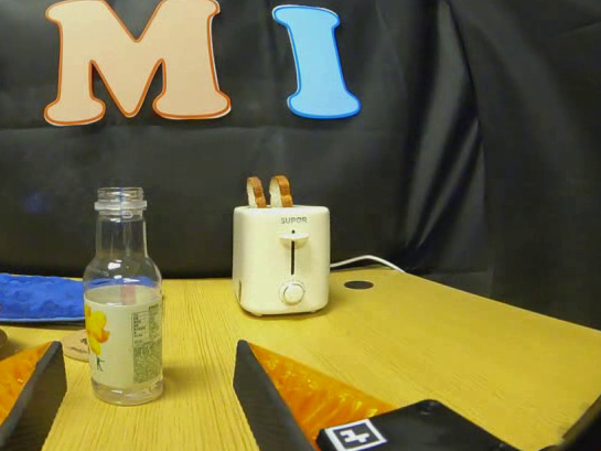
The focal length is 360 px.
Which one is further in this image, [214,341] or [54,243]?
[54,243]

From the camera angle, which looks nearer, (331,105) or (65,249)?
(65,249)

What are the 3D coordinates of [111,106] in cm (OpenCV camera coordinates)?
(-33.7, -25.6, 54.5)

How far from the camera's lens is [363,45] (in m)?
0.711

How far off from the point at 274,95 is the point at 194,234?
0.354 m

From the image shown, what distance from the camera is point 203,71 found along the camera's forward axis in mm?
595

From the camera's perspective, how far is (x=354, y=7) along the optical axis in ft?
2.293

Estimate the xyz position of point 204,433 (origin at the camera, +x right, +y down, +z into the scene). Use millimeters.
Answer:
(-52, 181, 219)

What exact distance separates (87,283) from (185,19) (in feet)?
2.056

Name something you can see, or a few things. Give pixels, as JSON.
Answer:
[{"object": "water bottle", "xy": [122, 299]}]

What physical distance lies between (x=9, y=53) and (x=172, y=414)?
770mm

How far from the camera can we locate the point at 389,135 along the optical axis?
0.750 meters

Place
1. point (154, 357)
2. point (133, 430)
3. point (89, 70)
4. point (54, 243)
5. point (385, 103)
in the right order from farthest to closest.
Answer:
1. point (385, 103)
2. point (54, 243)
3. point (89, 70)
4. point (154, 357)
5. point (133, 430)

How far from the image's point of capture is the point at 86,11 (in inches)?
18.67

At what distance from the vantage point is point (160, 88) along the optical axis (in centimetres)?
57.1

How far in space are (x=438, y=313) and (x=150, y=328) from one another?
1.400 feet

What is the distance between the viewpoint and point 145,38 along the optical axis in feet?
1.763

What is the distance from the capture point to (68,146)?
1.748 feet
